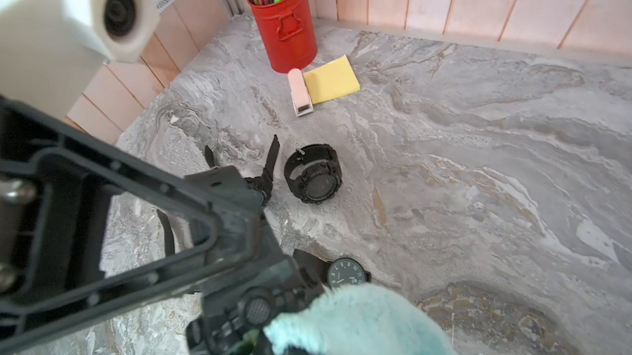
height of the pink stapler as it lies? 4.0 centimeters.
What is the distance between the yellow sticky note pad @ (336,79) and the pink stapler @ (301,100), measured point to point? 8.0 centimeters.
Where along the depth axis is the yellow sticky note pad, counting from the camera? 43.2 centimeters.
